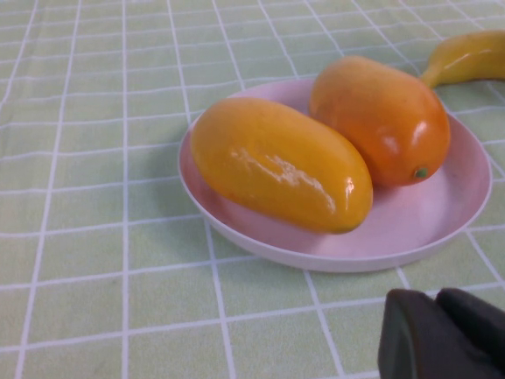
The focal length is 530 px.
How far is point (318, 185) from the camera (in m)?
0.259
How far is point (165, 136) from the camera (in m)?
0.378
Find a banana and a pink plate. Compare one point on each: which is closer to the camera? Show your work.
Banana: pixel (473, 56), depth ≈ 41.0 cm
Pink plate: pixel (412, 221), depth ≈ 30.1 cm
Depths: 30.1 < 41.0
Closer: pink plate
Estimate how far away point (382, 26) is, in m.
0.499
